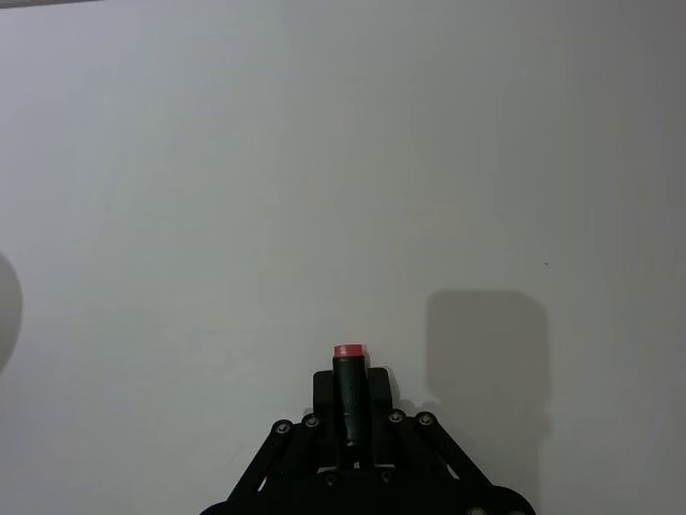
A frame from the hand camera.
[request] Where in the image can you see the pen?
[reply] (348, 378)
